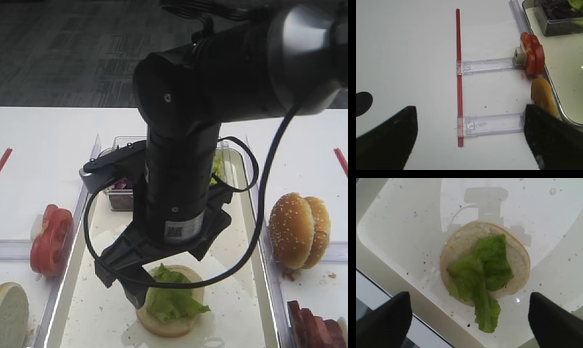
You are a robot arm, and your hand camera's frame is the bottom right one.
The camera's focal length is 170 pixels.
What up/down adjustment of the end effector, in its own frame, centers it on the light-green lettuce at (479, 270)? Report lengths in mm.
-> Up: 7 mm
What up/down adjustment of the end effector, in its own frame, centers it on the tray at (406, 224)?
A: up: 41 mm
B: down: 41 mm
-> A
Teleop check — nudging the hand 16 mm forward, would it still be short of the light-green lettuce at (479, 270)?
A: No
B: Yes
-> B
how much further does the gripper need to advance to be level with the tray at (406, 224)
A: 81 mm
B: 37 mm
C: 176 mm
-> A
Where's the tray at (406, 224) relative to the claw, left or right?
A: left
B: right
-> A
